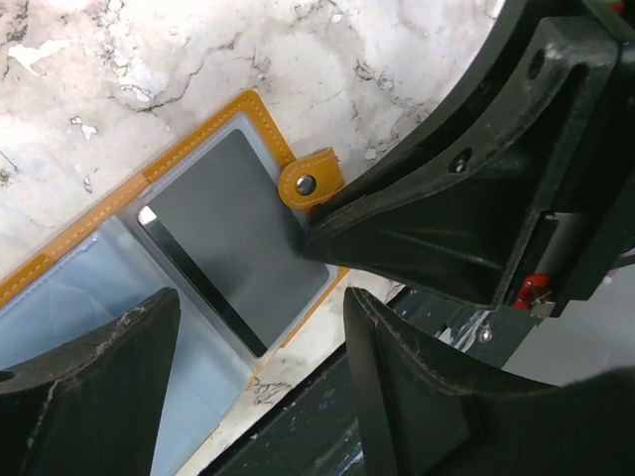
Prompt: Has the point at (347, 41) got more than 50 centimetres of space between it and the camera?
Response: no

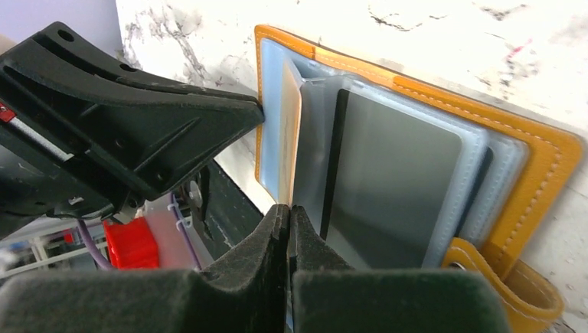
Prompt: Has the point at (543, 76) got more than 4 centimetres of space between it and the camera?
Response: yes

